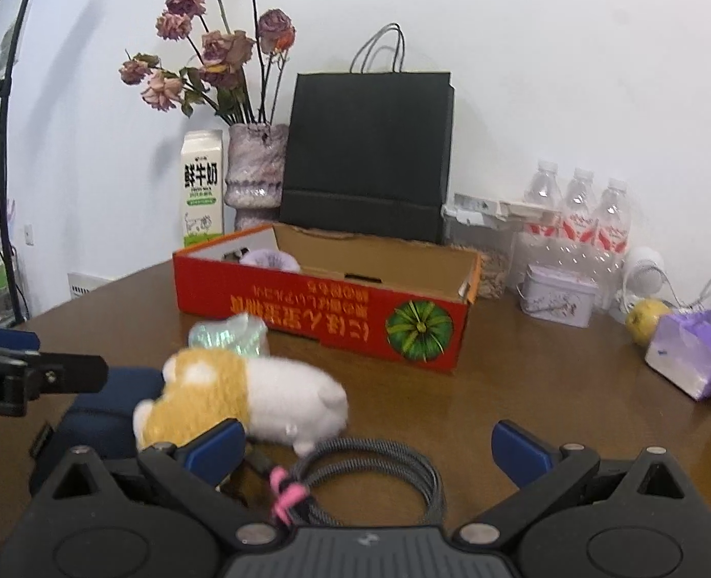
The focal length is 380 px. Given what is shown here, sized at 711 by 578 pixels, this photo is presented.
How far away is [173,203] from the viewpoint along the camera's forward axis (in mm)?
831

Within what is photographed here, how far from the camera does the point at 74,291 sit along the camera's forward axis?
1.082m

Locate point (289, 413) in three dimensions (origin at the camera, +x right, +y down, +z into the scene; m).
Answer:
(-0.039, 0.071, 0.209)

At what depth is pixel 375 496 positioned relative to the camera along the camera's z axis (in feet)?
0.635

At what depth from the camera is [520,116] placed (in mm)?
543

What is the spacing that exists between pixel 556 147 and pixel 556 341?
13.19 inches

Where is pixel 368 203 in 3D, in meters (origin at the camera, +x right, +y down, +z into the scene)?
(0.019, -0.128, 0.555)

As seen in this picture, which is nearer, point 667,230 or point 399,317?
point 399,317

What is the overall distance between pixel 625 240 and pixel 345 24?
2.026 feet

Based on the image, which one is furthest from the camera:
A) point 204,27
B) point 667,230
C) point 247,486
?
point 204,27

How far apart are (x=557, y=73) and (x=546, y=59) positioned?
31 mm

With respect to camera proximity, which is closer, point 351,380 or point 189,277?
point 351,380

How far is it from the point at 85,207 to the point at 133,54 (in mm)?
496

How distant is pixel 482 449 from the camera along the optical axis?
23.4 cm

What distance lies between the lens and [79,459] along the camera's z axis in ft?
0.214

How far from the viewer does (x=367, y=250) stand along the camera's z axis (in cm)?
56.2

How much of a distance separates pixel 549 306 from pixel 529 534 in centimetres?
49.1

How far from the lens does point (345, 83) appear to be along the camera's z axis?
1.722ft

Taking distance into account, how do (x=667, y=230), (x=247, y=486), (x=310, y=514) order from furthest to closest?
1. (x=667, y=230)
2. (x=247, y=486)
3. (x=310, y=514)

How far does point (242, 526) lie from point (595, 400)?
13.77 inches

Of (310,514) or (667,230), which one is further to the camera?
(667,230)

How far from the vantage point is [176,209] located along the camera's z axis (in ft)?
2.727

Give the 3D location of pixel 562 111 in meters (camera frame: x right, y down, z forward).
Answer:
(0.335, -0.306, 0.513)
